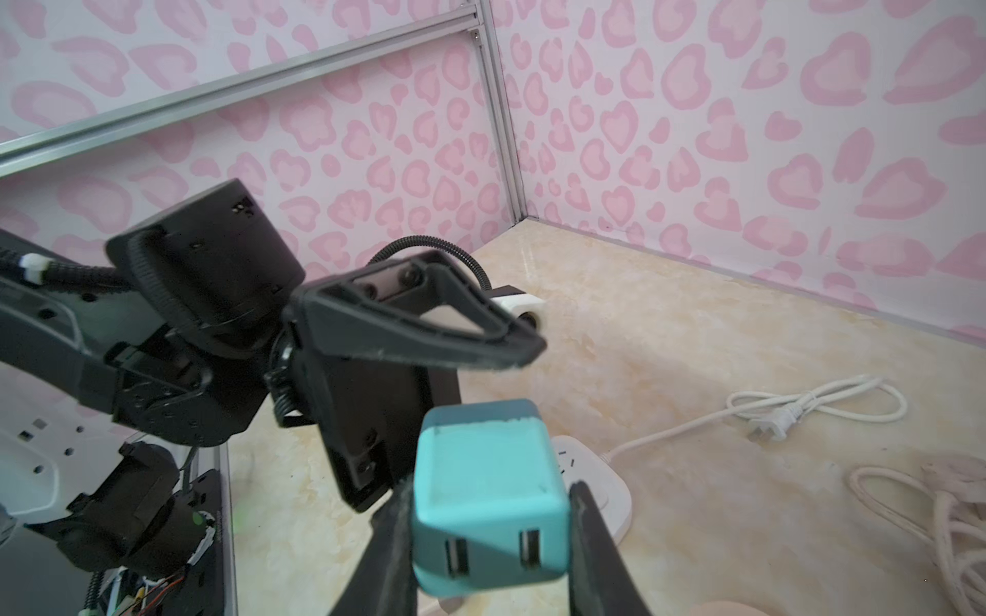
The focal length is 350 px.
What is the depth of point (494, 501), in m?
0.082
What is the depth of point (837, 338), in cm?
39.5
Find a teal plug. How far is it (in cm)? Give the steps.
Position in the image: (491, 499)
Endpoints: (414, 504), (565, 491)
Apparent size = √((565 - 414)² + (504 - 491)²) = 152 px
Actual size ≈ 3.7 cm
Depth = focal length · actual size / apparent size = 350 · 3.7 / 152 = 8.5 cm
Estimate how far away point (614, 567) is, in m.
0.066
